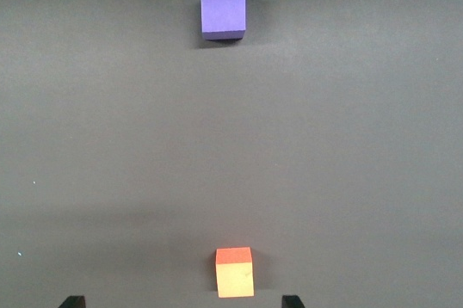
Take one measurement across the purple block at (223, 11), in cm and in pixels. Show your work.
Physical size ≈ 6.1 cm
Opposite edges: (202, 12), (246, 10)
Size in the image = sqrt((246 - 202)^2 + (12 - 10)^2) = 44 px
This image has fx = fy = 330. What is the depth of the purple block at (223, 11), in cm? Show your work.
Distance from the camera = focal length * physical size / size in the image = 330 * 6.1 / 44 = 45.7 cm
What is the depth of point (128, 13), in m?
0.522
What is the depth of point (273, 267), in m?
0.611
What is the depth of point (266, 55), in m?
0.523
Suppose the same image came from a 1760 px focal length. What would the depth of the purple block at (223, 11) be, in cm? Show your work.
Distance from the camera = focal length * physical size / size in the image = 1760 * 6.1 / 44 = 244.0 cm
